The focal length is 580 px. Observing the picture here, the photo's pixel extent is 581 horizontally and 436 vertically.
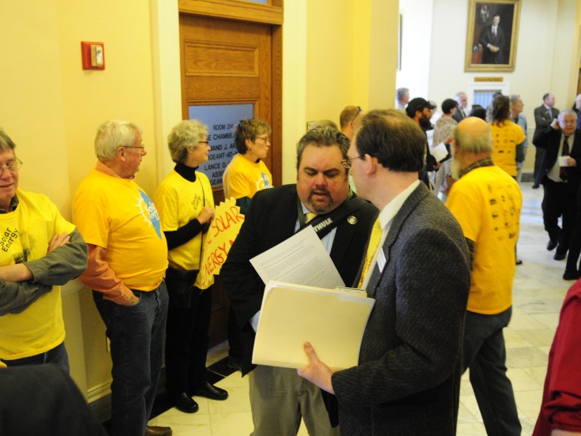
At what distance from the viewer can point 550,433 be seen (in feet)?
4.34

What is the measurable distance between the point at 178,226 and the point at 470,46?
10241mm

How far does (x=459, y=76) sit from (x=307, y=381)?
1101 cm

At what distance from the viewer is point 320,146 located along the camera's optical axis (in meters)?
2.11

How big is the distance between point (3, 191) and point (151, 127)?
1.26m

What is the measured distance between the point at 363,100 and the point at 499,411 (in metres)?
3.27

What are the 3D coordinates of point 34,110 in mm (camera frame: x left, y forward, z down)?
(1163, 2590, -489)

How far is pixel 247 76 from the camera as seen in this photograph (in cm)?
429

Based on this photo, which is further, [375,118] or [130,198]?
[130,198]

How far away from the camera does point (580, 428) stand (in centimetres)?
115

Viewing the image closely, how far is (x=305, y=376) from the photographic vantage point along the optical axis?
1.70m

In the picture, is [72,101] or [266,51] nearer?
[72,101]

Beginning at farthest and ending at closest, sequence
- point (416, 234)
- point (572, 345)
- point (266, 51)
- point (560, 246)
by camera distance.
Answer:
point (560, 246) → point (266, 51) → point (416, 234) → point (572, 345)

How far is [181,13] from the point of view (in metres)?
3.64

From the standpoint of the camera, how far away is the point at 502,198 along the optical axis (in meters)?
2.77

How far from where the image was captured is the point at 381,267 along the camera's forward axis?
1.65 metres

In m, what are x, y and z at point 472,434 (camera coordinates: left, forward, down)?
(-1.00, 3.28, 1.20)

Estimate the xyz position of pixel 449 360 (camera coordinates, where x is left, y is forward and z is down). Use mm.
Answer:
(-420, 1568, 378)

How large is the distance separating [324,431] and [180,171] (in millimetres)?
1722

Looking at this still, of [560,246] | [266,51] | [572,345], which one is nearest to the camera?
[572,345]

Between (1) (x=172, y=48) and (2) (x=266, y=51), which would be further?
(2) (x=266, y=51)

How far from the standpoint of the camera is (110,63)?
10.2 ft

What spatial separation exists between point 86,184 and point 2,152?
20.8 inches
